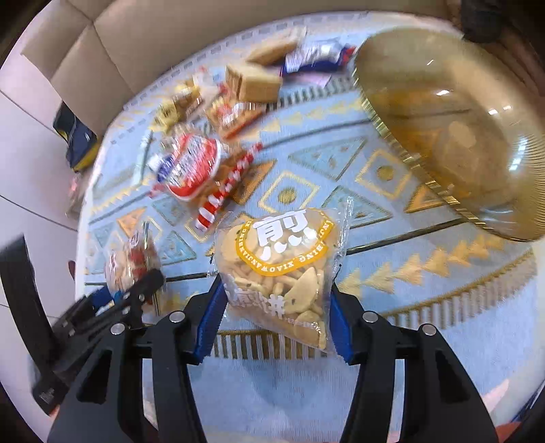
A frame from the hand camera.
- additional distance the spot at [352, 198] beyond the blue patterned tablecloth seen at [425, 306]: 5 centimetres
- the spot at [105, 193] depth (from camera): 33 centimetres
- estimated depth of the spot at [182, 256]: 22 centimetres
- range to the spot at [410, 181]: 16 centimetres
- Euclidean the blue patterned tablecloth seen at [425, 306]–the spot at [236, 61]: 46 centimetres
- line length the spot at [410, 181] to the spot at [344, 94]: 13 centimetres
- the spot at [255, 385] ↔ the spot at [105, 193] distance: 42 centimetres
